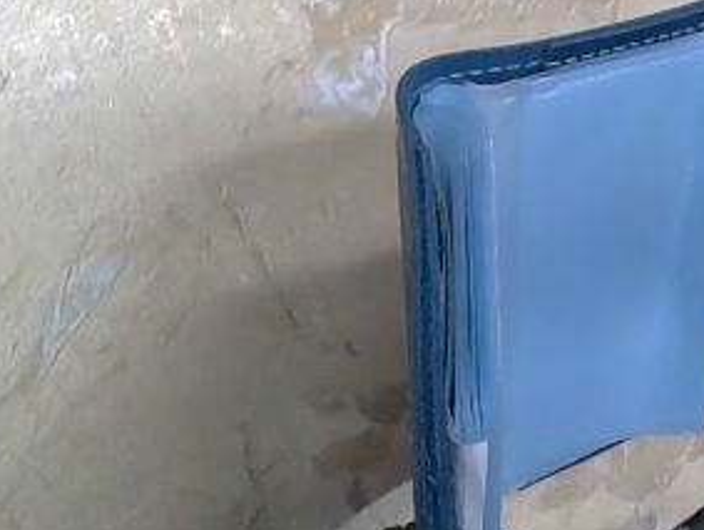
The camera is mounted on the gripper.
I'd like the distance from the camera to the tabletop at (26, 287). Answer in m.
0.180 metres
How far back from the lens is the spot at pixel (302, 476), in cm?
20.5 centimetres
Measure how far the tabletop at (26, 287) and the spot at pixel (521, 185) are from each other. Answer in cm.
8.9 centimetres
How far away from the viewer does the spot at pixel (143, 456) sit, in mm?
190 millimetres
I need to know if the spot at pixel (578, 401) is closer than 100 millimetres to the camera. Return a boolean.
false
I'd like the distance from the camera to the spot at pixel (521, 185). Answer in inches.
6.0 inches
